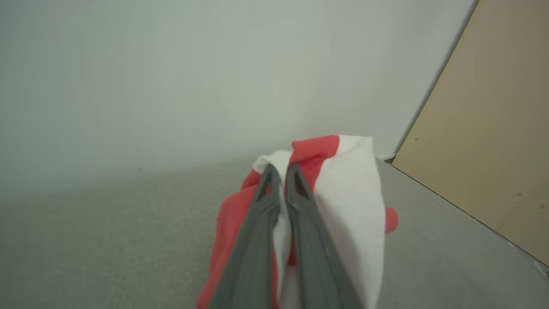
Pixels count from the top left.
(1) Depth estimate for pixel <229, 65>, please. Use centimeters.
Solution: 44.1cm.
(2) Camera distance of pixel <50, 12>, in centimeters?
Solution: 26.6cm.
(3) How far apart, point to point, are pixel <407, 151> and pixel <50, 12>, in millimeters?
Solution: 1409mm.
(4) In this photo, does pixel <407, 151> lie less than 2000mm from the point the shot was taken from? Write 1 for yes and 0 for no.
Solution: 1
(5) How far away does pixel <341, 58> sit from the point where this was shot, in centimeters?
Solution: 60.9cm.
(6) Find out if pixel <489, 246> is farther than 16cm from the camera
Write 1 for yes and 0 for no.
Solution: 1
